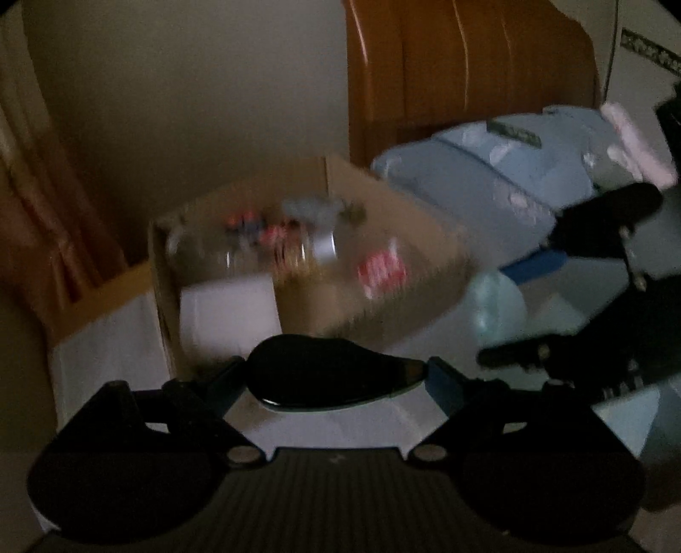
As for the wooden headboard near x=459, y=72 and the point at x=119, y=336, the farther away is the wooden headboard near x=459, y=72.
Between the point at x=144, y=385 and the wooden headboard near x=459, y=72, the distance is 100.1 cm.
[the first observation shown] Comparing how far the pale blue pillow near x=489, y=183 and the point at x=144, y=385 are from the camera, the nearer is the point at x=144, y=385.
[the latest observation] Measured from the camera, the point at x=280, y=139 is 80.5 cm away.
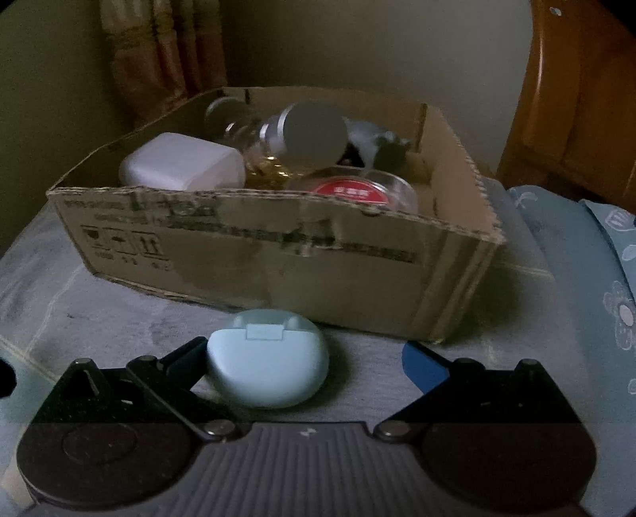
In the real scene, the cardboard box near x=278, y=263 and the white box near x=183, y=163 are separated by 10.9 cm, point to point.
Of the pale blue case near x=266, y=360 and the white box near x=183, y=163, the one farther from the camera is the white box.
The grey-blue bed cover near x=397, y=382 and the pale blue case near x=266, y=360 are 6.7 cm apart.
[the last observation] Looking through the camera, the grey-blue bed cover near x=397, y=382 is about 13.8 cm away.
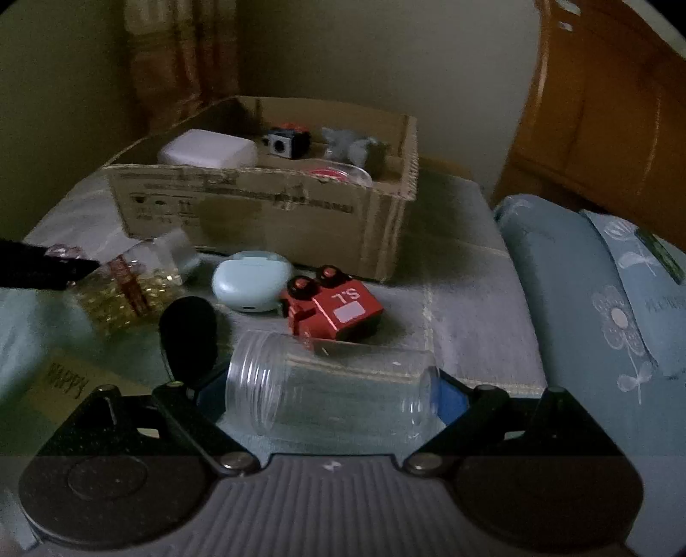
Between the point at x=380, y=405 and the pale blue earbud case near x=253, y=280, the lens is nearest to the point at x=380, y=405.
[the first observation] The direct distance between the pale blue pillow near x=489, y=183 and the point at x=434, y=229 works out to 49.9 cm.
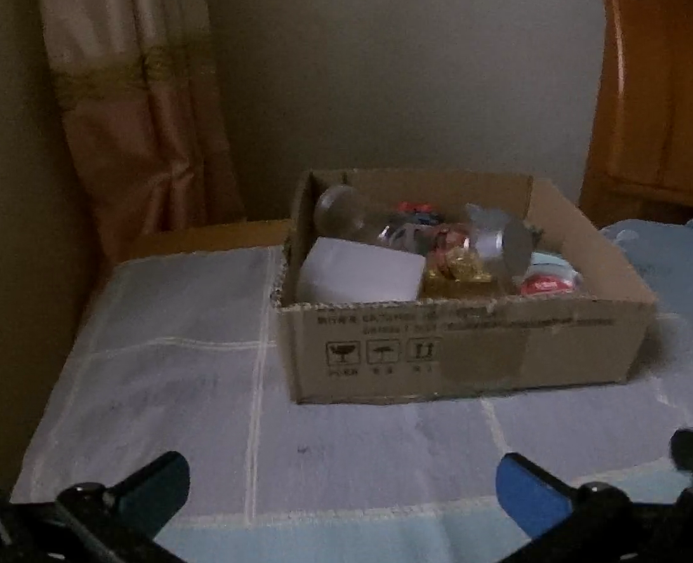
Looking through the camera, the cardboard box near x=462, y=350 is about 27.4 cm away.
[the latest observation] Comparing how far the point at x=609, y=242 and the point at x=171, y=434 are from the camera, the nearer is the point at x=171, y=434.
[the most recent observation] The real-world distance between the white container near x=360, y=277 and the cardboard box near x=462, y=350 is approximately 8.6 cm.
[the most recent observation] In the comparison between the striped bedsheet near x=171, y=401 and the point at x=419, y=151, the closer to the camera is the striped bedsheet near x=171, y=401.
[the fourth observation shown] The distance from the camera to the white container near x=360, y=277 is 32.0 cm.
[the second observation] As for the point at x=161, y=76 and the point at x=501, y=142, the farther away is the point at x=501, y=142.
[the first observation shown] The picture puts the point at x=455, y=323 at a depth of 29.3 cm.
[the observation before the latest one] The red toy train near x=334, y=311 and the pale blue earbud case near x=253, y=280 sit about 6.0 cm from each other.
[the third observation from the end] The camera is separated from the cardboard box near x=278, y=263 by 12.6 cm.
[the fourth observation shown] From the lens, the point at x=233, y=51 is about 80.9 cm away.
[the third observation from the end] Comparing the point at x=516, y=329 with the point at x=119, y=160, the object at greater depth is the point at x=119, y=160.
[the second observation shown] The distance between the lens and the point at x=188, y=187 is 16.4 cm.
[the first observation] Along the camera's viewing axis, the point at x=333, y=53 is 69.8 cm out.
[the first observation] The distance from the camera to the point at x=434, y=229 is 27.8 cm.
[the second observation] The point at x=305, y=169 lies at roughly 14.7 cm from the camera.
